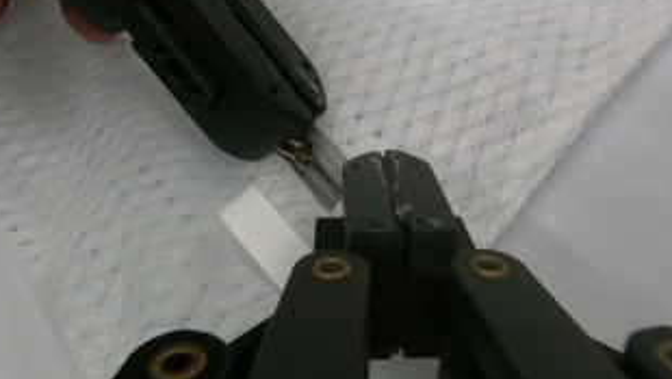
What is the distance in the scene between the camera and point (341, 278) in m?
0.07

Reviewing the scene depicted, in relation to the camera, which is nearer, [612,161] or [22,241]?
[612,161]

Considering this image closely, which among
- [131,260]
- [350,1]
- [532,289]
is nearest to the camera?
[532,289]

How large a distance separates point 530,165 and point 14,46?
0.573 feet

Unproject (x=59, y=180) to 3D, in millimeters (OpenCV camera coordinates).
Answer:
(-81, -3, 141)

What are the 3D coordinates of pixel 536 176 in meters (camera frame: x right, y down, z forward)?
(0.048, -0.003, 0.110)

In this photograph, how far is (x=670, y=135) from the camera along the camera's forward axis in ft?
0.35

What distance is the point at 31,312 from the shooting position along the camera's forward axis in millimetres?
125

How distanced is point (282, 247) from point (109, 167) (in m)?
0.07

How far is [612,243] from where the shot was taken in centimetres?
10.0

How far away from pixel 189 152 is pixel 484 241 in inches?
3.24

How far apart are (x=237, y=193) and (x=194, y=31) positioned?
0.04 meters

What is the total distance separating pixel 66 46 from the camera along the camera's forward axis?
0.16m

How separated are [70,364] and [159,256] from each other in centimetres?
3.2

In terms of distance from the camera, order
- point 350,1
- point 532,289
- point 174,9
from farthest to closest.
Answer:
point 350,1 → point 174,9 → point 532,289

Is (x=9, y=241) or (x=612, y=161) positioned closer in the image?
(x=612, y=161)

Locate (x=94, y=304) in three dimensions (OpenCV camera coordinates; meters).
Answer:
(-0.060, 0.028, 0.119)

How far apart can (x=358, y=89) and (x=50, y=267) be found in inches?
3.77

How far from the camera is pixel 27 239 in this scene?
0.14m

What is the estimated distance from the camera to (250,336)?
0.219ft

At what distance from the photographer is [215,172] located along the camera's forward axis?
0.13m

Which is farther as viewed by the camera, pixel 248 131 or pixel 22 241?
pixel 22 241

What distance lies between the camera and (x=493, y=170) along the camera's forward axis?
113mm
